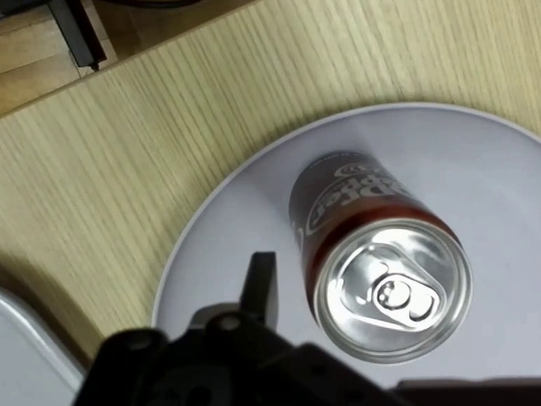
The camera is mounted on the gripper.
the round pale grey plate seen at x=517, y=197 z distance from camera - 0.266 meters.
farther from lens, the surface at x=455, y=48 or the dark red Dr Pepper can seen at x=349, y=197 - The surface at x=455, y=48.
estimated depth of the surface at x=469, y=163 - 0.260 meters.
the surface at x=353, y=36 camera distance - 0.246 meters.
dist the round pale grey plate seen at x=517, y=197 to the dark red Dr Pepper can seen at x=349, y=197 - 0.131 meters.
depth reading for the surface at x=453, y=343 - 0.293 meters.
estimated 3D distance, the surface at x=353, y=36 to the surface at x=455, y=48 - 0.052 meters.
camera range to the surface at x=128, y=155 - 0.260 meters.
